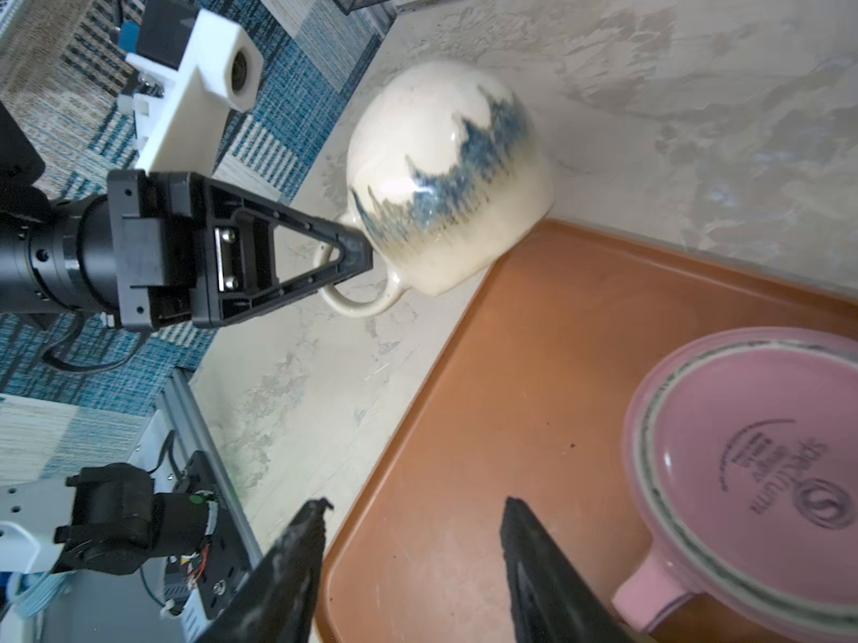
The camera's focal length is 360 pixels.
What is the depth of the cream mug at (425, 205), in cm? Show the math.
Actual size ≈ 8.6 cm
Edge pixels: (364, 113), (472, 275)
Size in pixels = √((472 − 364)² + (275 − 113)²) = 195 px
Depth = focal length × actual size ÷ size in pixels = 360 × 8.6 ÷ 195 = 15.9 cm
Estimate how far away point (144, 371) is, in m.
0.640
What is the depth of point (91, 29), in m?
0.463
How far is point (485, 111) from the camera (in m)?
0.149
